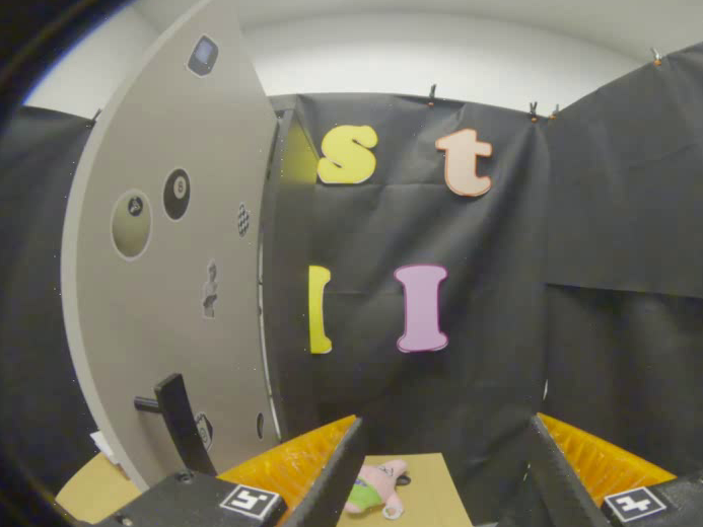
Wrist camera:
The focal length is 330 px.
Guess how far the small pink-and-green plush toy @ (376, 485) is from the lens. -> 61.4 centimetres
What depth does the camera see point (583, 264) at? -> 70.9 centimetres
Is point (251, 135) in excess of 100 centimetres from the lens? -> no
Can you tell how far point (466, 374) is from the camera? -> 93.3 centimetres
How far apart, point to point, are point (339, 113) and the small pink-and-green plush toy @ (376, 485)? -> 126.1 centimetres
